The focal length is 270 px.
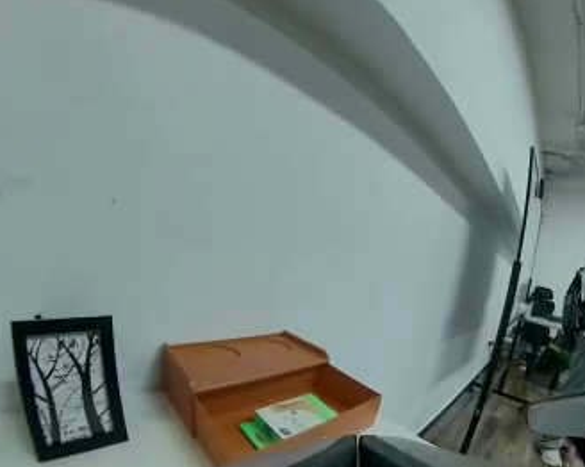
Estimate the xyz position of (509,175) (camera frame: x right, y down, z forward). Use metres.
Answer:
(1.274, -0.439, 1.357)

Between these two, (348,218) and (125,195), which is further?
(348,218)

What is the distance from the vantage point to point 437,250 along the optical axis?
1.12 meters

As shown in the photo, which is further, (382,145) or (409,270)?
(409,270)

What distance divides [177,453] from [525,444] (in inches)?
91.64

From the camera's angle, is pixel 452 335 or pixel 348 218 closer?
pixel 348 218

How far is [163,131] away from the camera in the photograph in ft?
1.44

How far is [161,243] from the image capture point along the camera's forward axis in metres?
0.44

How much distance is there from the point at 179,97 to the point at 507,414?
2.91 metres

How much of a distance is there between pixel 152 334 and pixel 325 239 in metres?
0.43

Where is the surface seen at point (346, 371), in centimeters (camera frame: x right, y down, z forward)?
(15.9, 42.6, 74.9)

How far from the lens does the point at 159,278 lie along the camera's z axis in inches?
17.12

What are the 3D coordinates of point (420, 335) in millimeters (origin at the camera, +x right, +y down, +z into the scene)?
(586, 462, 1087)

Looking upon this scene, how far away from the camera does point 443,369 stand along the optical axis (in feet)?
4.59

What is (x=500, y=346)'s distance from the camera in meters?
1.00

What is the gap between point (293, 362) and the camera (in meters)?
0.44

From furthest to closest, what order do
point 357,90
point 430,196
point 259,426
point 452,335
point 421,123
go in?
point 452,335 → point 430,196 → point 421,123 → point 357,90 → point 259,426

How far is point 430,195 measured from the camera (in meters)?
1.03

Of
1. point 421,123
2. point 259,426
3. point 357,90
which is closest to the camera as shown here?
point 259,426

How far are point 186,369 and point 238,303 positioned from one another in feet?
0.60

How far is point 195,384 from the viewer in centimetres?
32.7

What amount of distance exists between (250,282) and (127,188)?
27.2cm

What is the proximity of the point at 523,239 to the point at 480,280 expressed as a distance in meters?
0.80
